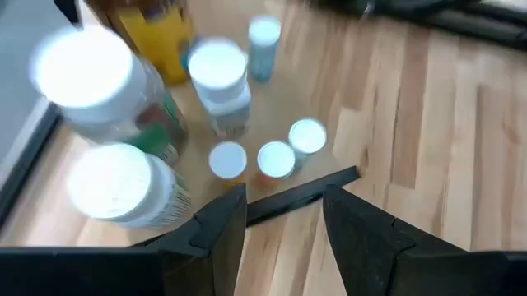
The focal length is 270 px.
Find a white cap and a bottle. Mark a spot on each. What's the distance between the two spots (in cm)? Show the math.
White cap: pixel (227, 156), depth ≈ 18.0 cm
Bottle: pixel (218, 58), depth ≈ 17.3 cm
Difference in the image plane ≈ 6.4 cm
Depth difference = 18.0 - 17.3 = 0.7 cm
Straight-line distance = √(difference in the image plane² + depth difference²) = √(6.4² + 0.7²) = 6.4 cm
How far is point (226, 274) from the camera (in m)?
0.071
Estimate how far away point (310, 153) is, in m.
0.185
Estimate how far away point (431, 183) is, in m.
0.399
